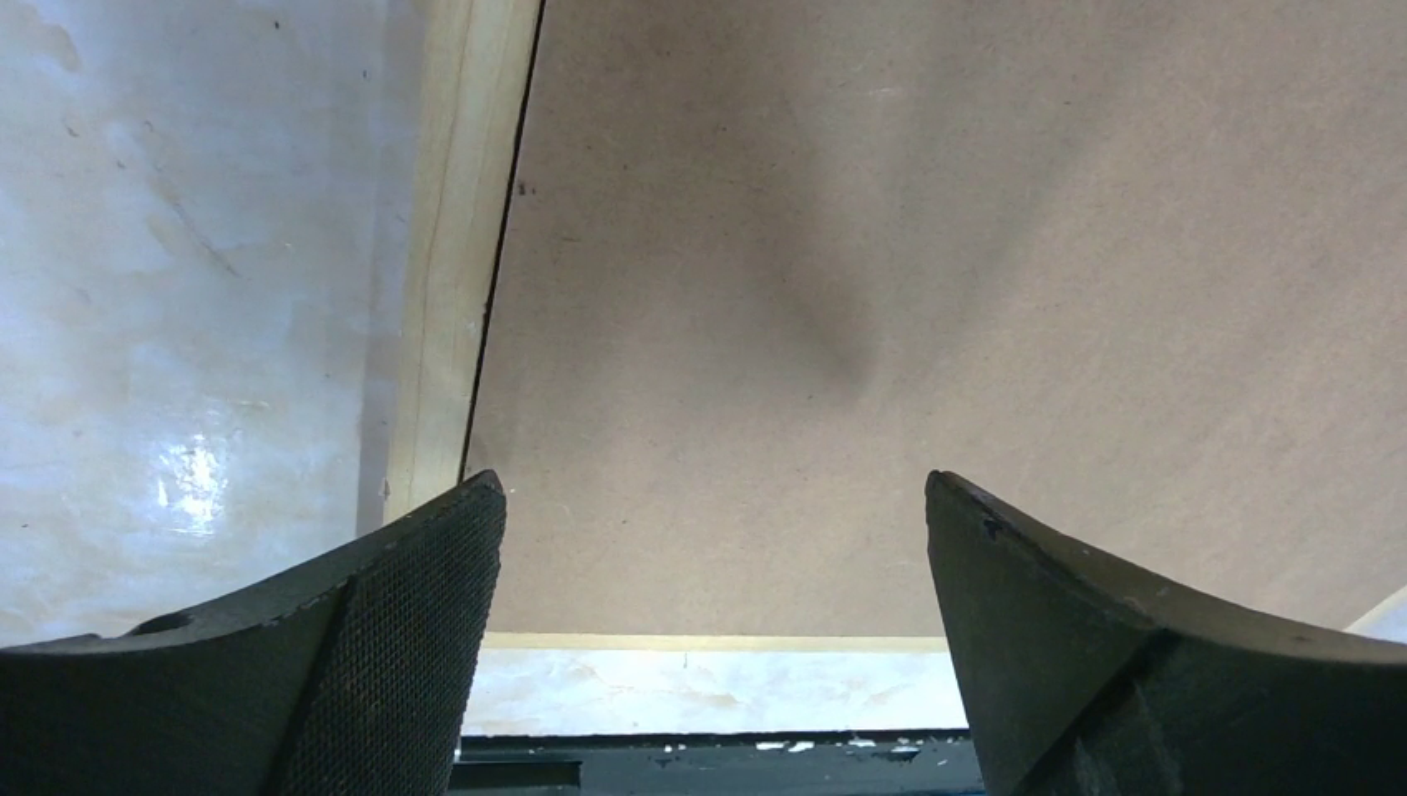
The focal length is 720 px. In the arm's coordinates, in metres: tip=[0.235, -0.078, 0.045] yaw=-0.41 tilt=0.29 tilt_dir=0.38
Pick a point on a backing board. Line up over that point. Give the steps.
Backing board: at (929, 232)
Where the gripper would land: (694, 420)
Gap right in the picture ≈ 0.048 m
Gap up in the picture ≈ 0.044 m
Picture right, in the arm's axes = (cos(yaw), sin(yaw)) = (cos(-0.41), sin(-0.41)) = (0.917, -0.399)
Picture up, in the arm's axes = (-sin(yaw), cos(yaw)) = (0.399, 0.917)
Move = gap right × picture right + gap up × picture up = 0.048 × (0.917, -0.399) + 0.044 × (0.399, 0.917) = (0.062, 0.021) m
Goal = tip + move = (0.235, -0.078) + (0.062, 0.021) = (0.297, -0.057) m
Length of the move = √(0.062² + 0.021²) = 0.065 m
Lined up already (within 0.02 m)? 0.065 ≥ 0.02, so no
